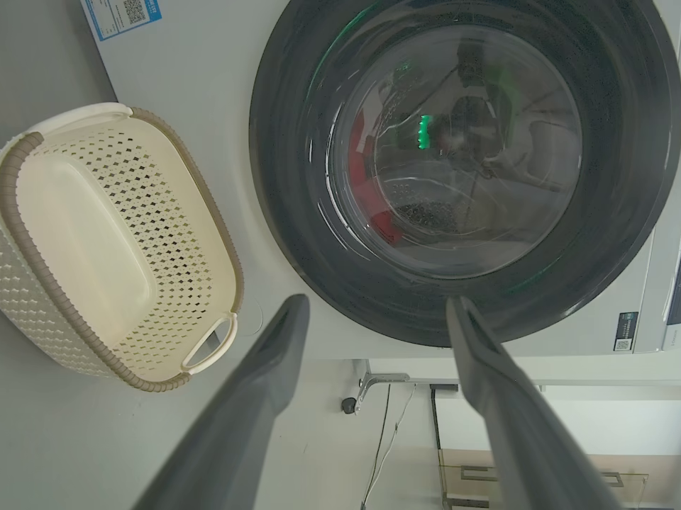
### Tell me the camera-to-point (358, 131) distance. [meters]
Roughly 0.482 m from the viewpoint.

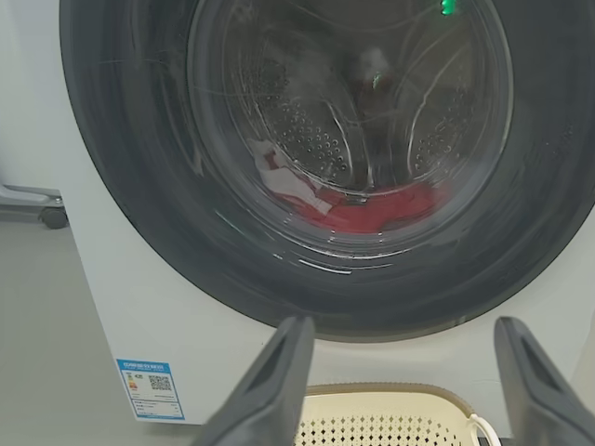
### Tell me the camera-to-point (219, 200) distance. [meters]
Roughly 0.501 m from the viewpoint.

